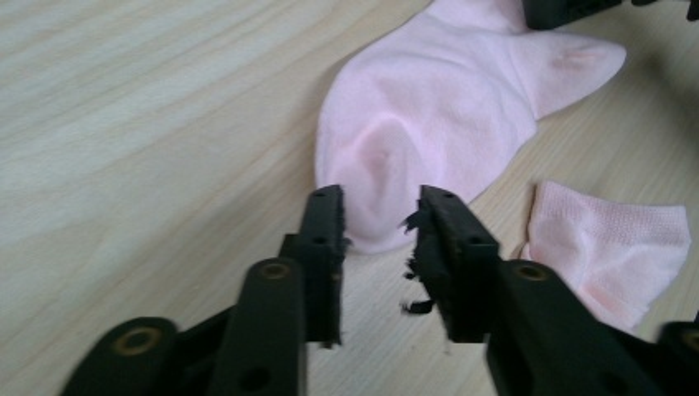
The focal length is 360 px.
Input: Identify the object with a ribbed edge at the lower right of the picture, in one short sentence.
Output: It looks like a small pink sock.
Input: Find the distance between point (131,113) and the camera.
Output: 0.115m
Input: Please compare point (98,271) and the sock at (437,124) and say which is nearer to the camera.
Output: Point (98,271)
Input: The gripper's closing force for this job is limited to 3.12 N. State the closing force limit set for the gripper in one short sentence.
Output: The closing force limit is 3.12 N.
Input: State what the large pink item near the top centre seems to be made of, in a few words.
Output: Soft knitted fabric.
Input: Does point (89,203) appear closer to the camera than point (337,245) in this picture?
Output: No
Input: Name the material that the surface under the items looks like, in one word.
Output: Wood
